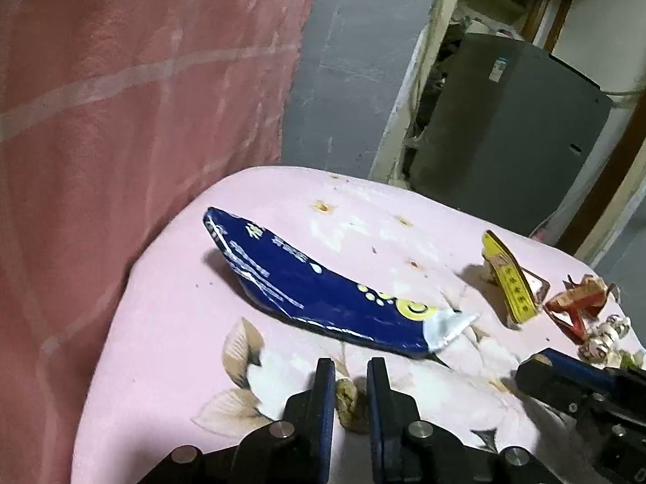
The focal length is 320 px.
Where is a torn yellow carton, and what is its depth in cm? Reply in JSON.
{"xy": [511, 277], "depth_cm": 19.4}
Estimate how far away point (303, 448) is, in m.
0.070
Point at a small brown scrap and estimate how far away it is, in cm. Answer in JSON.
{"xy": [349, 401], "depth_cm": 11.8}
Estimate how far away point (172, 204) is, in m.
0.191
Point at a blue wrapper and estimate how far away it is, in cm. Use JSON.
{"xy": [314, 295], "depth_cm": 15.1}
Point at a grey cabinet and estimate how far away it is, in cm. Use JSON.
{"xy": [506, 114], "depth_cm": 82.3}
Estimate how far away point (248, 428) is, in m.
0.104
